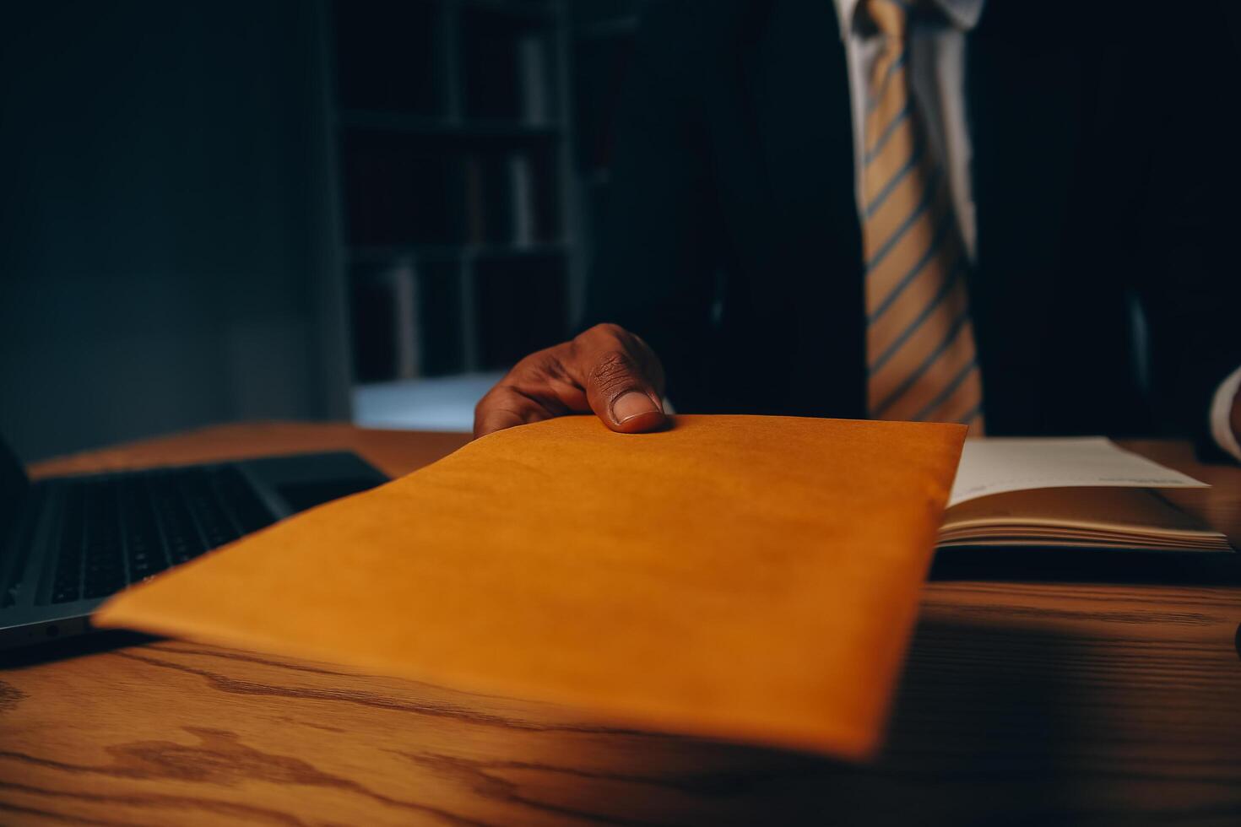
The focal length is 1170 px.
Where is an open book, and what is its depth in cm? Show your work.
Pixel: (1067, 499)
Opposite edges: (953, 486), (1227, 538)
Apparent size = sqrt((1227 - 953)^2 + (538 - 486)^2) = 279 px
Real size: about 14.1 cm
Distance from the camera = focal length * real size / apparent size = 1170 * 14.1 / 279 = 59.1 cm
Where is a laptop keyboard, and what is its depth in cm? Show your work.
Pixel: (148, 525)
Opposite edges: (58, 557), (252, 490)
Apparent size = sqrt((252 - 58)^2 + (557 - 490)^2) = 205 px
Real size: about 11.5 cm
Distance from the camera = focal length * real size / apparent size = 1170 * 11.5 / 205 = 65.6 cm
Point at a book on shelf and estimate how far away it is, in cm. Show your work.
Pixel: (533, 79)
Opposite edges: (530, 34), (538, 126)
Apparent size = sqrt((538 - 530)^2 + (126 - 34)^2) = 92 px
Real size: about 18.5 cm
Distance from the camera = focal length * real size / apparent size = 1170 * 18.5 / 92 = 235.3 cm
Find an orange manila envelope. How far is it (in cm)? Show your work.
Pixel: (610, 572)
Opposite edges: (95, 615), (927, 559)
Apparent size = sqrt((927 - 95)^2 + (615 - 559)^2) = 834 px
Real size: about 24.5 cm
Distance from the camera = focal length * real size / apparent size = 1170 * 24.5 / 834 = 34.4 cm
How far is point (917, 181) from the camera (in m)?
1.044
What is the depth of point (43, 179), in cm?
179.8
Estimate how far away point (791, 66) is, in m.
1.037
